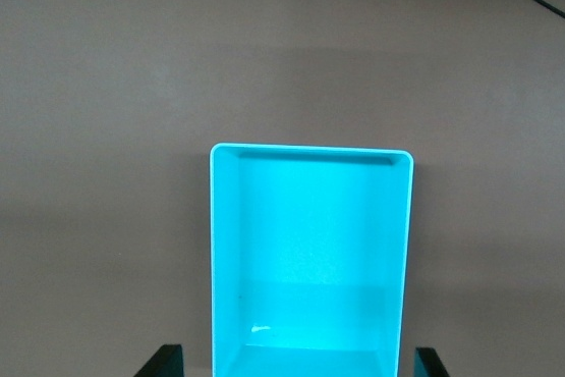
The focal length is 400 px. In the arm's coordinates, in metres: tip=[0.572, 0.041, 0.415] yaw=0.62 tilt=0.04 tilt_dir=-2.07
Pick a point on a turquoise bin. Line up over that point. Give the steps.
Turquoise bin: at (311, 220)
Going straight down, the gripper lands at: (327, 217)
Offset right in the picture ~ -0.024 m
Offset up in the picture ~ -0.004 m
Picture right, in the arm's axes = (cos(yaw), sin(yaw)) = (cos(0.62), sin(0.62)) = (0.814, 0.581)
Picture up, in the arm's axes = (-sin(yaw), cos(yaw)) = (-0.581, 0.814)
Move = offset right * picture right + offset up * picture up = -0.024 * (0.814, 0.581) + (-0.004) * (-0.581, 0.814) = (-0.017, -0.017) m
New position = tip + move = (0.572, 0.041) + (-0.017, -0.017) = (0.555, 0.024) m
Length of the move = sqrt((-0.017)**2 + (-0.017)**2) = 0.024 m
Lined up to begin with (within 0.02 m)? 0.024 >= 0.02, so no
